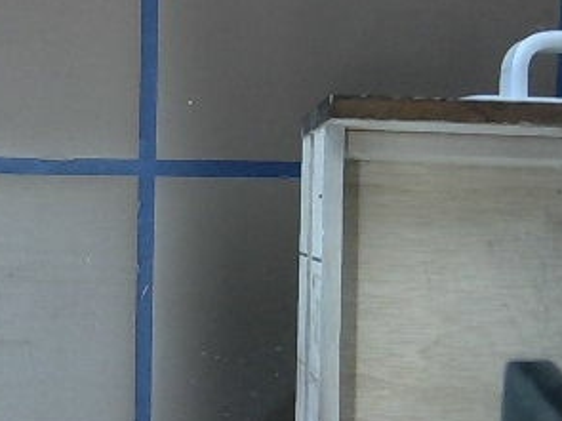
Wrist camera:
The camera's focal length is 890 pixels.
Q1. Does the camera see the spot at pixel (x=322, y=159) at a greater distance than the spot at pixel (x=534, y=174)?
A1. no

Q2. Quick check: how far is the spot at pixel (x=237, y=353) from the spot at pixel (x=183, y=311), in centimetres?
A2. 4 cm

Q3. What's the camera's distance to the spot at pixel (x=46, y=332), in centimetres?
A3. 52 cm

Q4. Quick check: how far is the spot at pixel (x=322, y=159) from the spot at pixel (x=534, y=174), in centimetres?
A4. 12 cm

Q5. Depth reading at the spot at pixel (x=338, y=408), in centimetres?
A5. 38 cm

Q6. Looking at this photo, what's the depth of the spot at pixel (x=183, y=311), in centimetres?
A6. 52 cm

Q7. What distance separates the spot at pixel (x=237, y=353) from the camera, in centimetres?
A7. 53 cm

